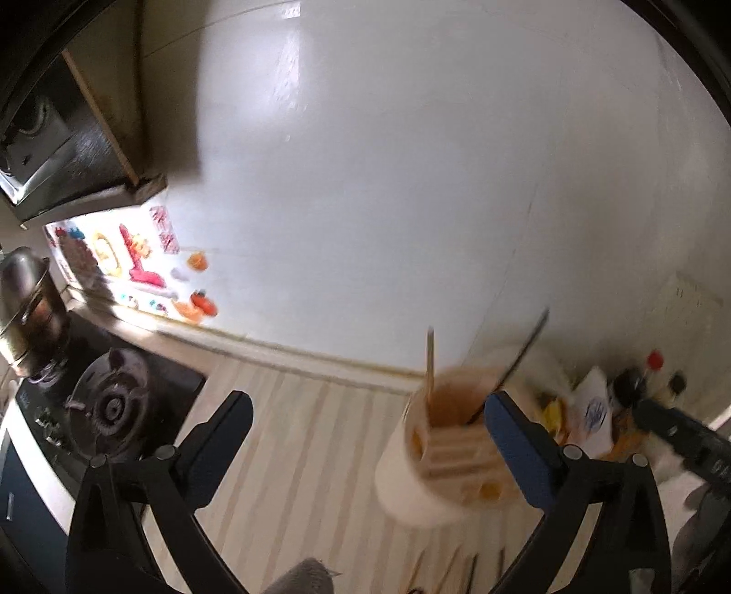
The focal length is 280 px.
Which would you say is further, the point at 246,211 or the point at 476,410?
the point at 246,211

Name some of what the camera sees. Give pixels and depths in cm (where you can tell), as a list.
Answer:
- striped counter (293,439): 38.1 cm
- steel pot (28,311)
- dark chopstick (526,347)
- pale wooden chopstick (430,366)

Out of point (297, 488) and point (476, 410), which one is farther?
point (297, 488)

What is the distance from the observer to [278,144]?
223 millimetres

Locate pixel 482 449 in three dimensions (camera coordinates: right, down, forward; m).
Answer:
(0.095, 0.117, 0.200)

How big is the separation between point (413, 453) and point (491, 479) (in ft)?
0.234

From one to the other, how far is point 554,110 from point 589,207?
10.3 centimetres

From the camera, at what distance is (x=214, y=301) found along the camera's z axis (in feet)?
1.335

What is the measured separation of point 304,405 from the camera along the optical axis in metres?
0.426

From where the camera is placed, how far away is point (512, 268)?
27.0 cm

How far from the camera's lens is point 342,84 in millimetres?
177

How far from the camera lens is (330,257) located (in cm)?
30.7

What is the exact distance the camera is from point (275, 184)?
0.834 feet

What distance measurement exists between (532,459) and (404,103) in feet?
0.804

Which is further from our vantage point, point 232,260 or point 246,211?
point 232,260

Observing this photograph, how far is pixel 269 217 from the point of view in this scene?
11.15 inches

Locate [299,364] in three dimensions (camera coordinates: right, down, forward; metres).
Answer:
(-0.116, 0.091, 0.454)

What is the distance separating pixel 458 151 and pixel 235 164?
22.0cm
